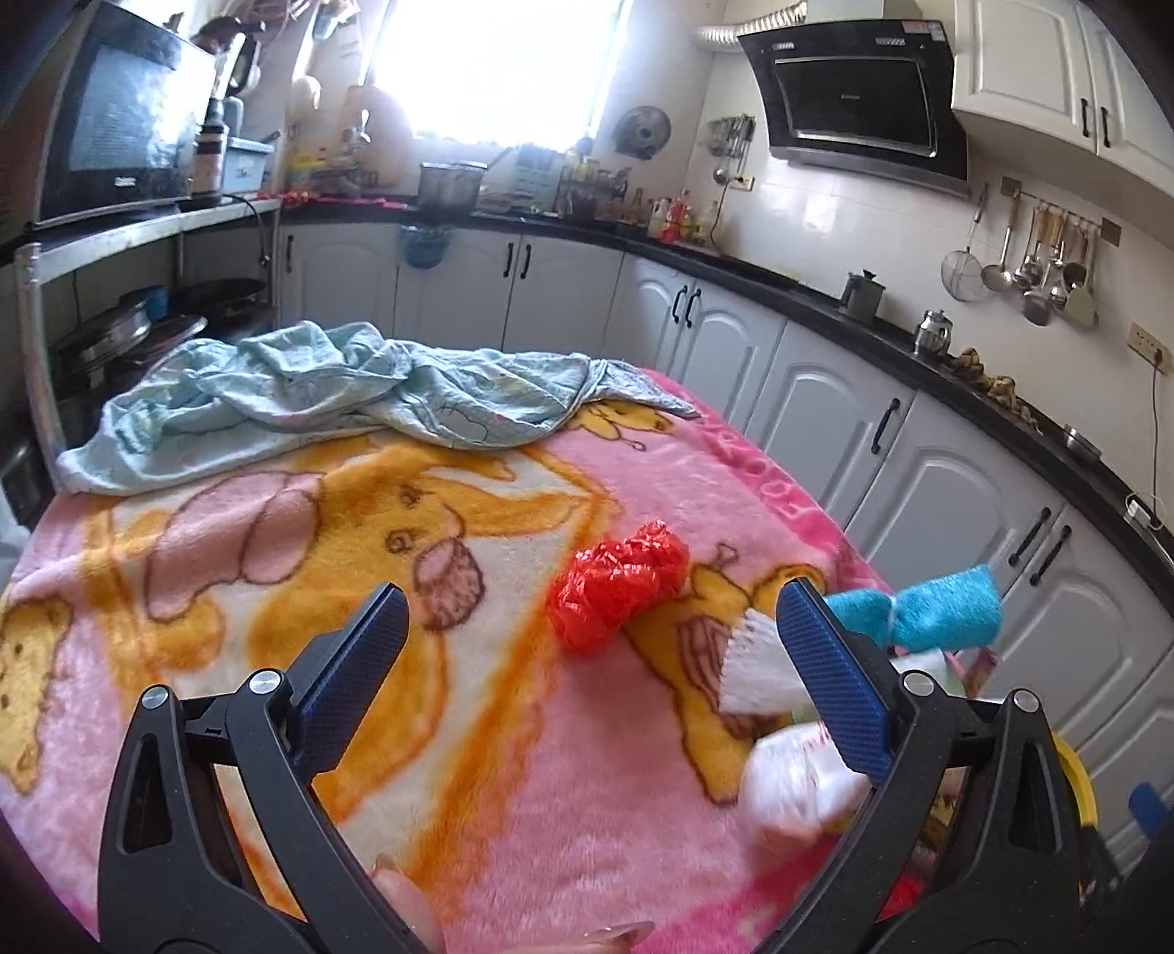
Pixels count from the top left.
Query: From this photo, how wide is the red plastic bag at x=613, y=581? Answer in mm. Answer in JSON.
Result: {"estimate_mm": 47}
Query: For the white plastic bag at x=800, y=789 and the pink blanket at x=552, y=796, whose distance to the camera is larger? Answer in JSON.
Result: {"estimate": "pink blanket"}
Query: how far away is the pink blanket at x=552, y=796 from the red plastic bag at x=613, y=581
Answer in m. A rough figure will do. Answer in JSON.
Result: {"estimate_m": 0.12}
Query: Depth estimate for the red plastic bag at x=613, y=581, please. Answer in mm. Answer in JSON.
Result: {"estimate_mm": 242}
